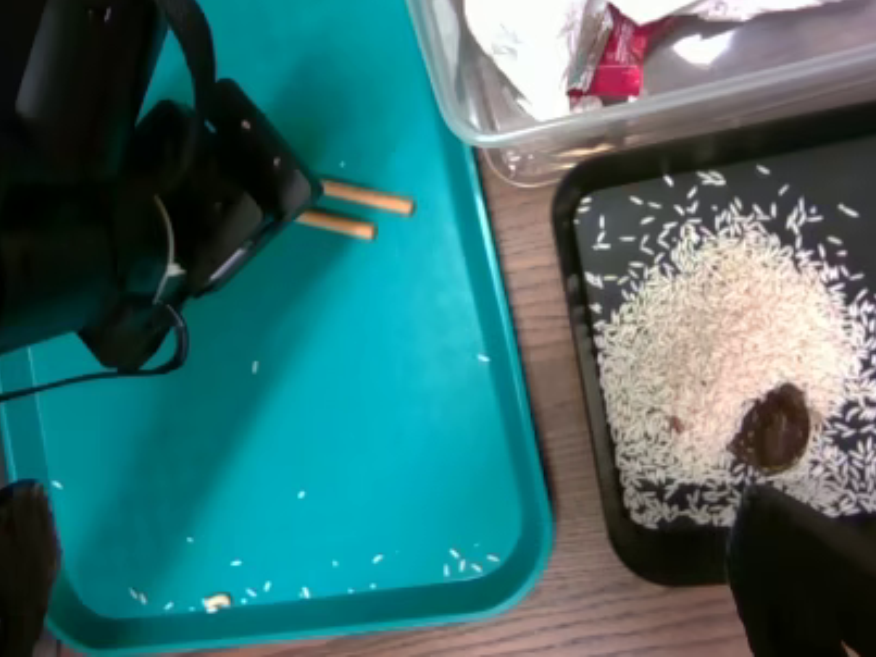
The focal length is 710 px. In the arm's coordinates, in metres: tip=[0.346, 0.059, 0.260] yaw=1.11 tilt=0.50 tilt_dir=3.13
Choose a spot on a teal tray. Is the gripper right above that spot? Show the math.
Teal tray: at (324, 451)
Going straight down, the gripper lands at: (512, 347)
Error right in the image: about -0.099 m
Error up in the image: about -0.059 m
Image right, in the arm's axes = (cos(yaw), sin(yaw)) = (cos(1.11), sin(1.11)) = (0.445, 0.896)
Image up, in the arm's axes = (-sin(yaw), cos(yaw)) = (-0.896, 0.445)
Move = error right * image right + error up * image up = -0.099 * (0.445, 0.896) + (-0.059) * (-0.896, 0.445) = (0.009, -0.115) m
Goal = tip + move = (0.346, 0.059) + (0.009, -0.115) = (0.355, -0.056) m
Distance to move = sqrt(0.009^2 + (-0.115)^2) = 0.115 m
Lined up (within 0.02 m)? 0.115 >= 0.02, so no
